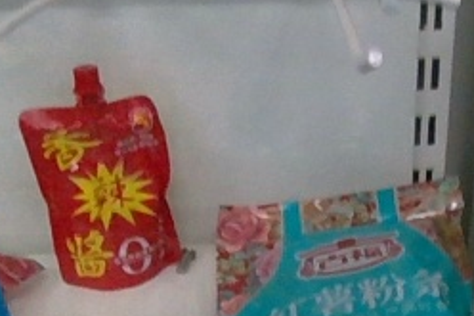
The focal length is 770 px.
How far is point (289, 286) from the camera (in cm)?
54.3
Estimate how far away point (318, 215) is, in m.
0.624
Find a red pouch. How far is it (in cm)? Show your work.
Position in the image: (102, 159)
Edge pixels: (42, 194), (169, 158)
Apparent size = √((169 - 42)² + (194 - 158)²) = 132 px
Real size ≈ 9.4 cm
Depth = focal length · real size / apparent size = 770 · 9.4 / 132 = 54.8 cm
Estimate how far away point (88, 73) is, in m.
0.518
